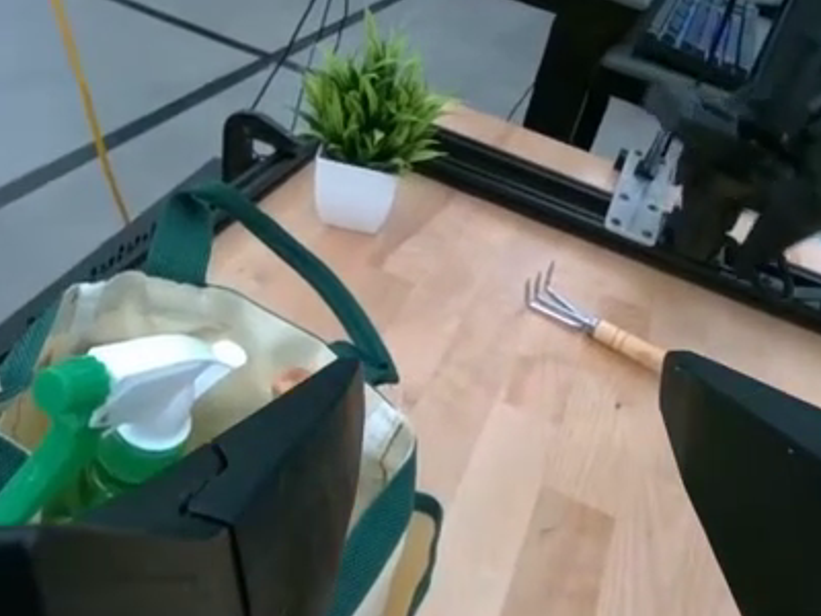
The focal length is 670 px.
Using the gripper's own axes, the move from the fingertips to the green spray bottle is one hundred eight millimetres to the left, forty-nine millimetres down and seventy-five millimetres forward.
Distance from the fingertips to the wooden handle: four hundred twenty-nine millimetres.
